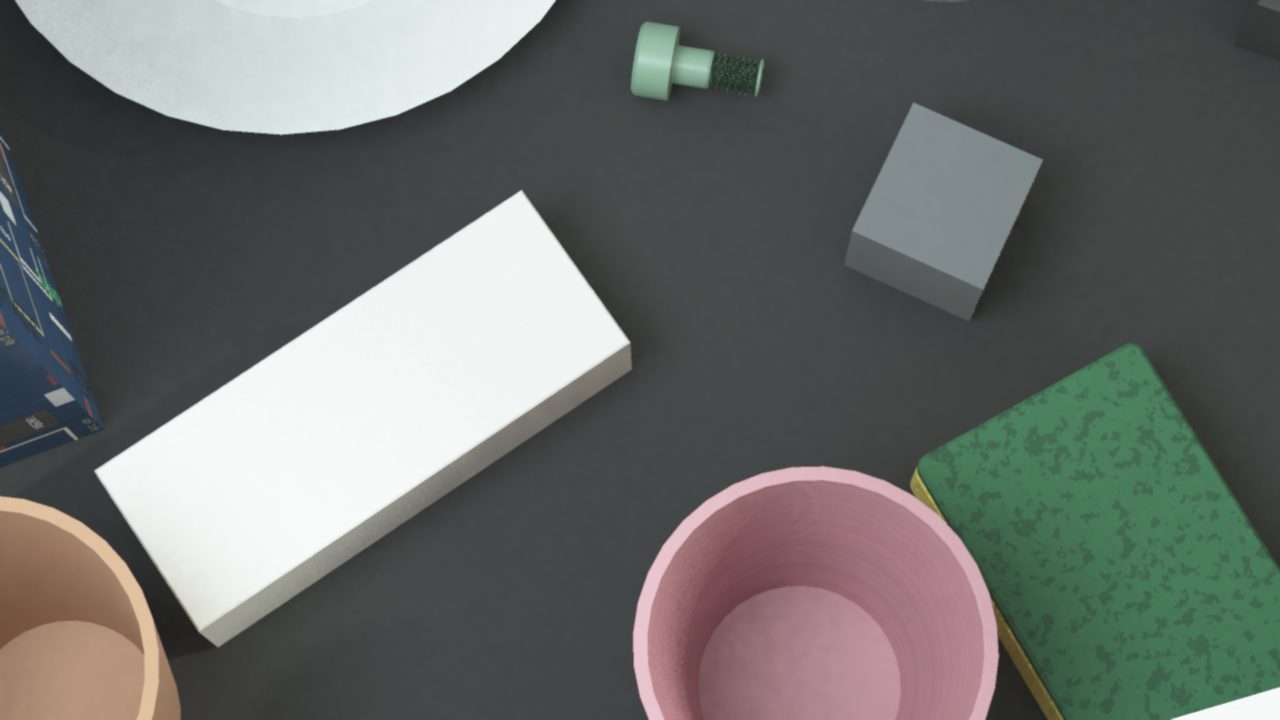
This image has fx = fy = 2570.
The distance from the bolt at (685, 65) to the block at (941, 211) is 77 mm.
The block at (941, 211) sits 626 mm from the camera.
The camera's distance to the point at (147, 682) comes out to 542 mm.
